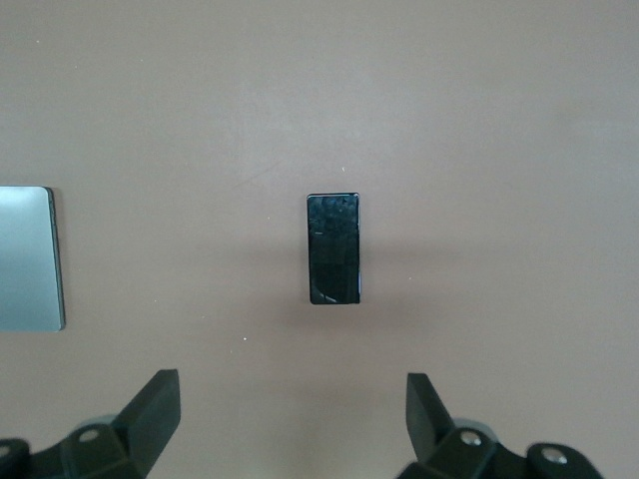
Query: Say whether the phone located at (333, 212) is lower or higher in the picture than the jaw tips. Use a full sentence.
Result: The phone located at (333, 212) is higher in the picture.
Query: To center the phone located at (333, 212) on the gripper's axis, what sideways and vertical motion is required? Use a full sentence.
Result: The alignment correction needed for the phone located at (333, 212) in the gripper frame is 0.031 m to the right and 0.056 m up.
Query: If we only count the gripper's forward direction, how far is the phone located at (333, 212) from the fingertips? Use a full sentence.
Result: Along where the gripper points, the separation between its tips and the phone located at (333, 212) is 0.378 m.
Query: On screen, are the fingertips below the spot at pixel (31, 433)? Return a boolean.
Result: False.
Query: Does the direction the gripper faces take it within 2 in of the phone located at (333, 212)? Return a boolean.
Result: False
